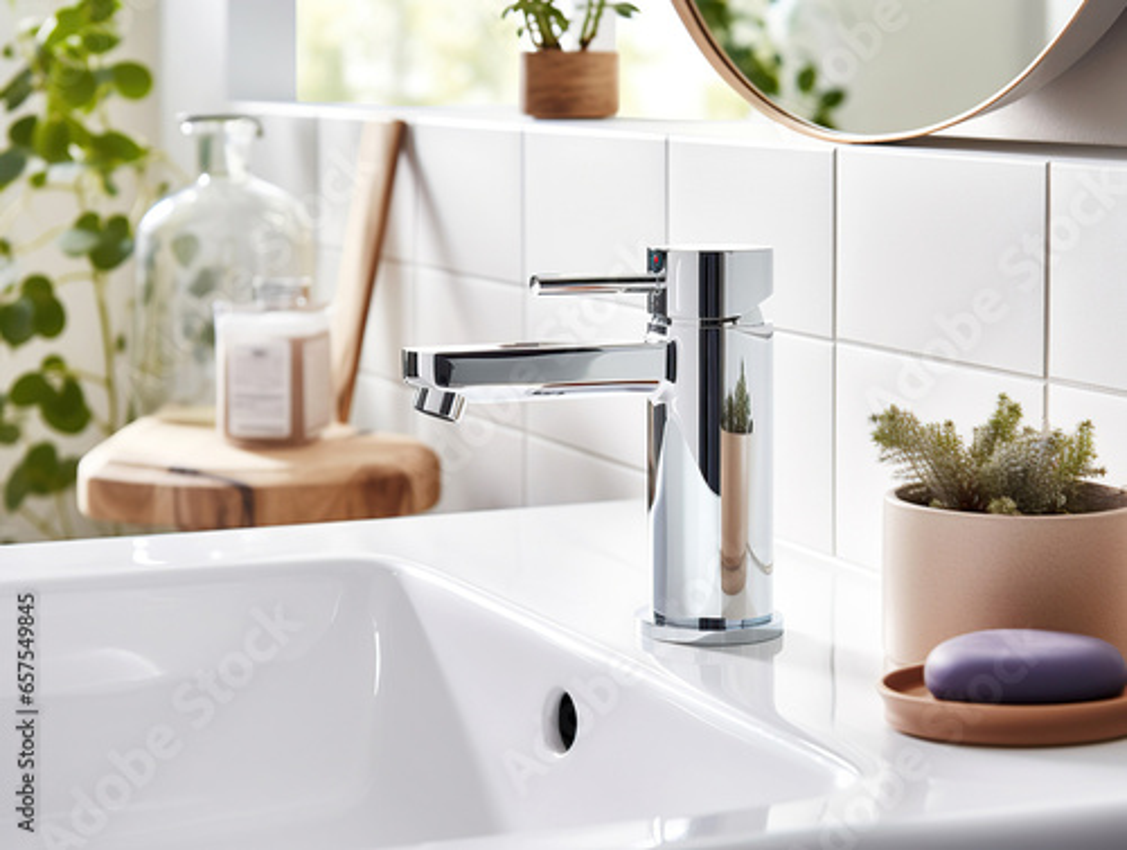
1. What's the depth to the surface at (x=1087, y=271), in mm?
1082 millimeters
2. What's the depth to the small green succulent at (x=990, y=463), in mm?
1021 millimeters
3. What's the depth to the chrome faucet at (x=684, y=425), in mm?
1085 millimeters
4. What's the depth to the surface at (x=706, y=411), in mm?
1082 millimeters
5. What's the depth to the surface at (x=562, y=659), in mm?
1096 millimeters
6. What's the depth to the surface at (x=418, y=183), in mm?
1605 millimeters
